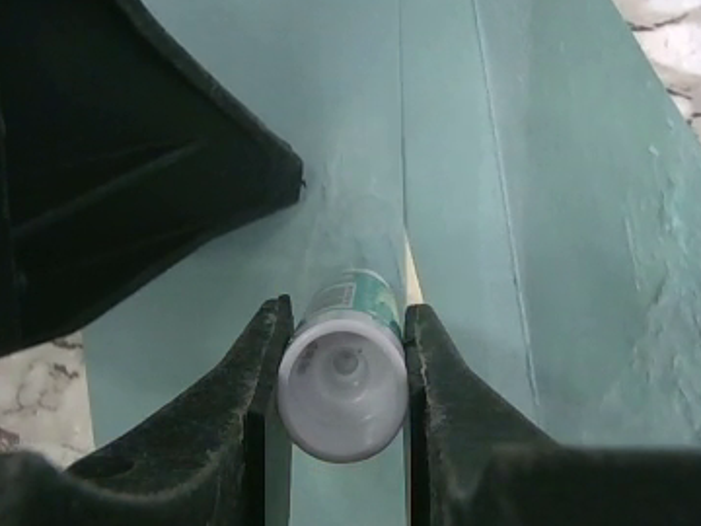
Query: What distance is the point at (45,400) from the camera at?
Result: 0.200 m
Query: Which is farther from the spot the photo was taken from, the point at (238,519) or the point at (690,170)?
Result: the point at (690,170)
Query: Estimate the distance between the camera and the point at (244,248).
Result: 0.193 m
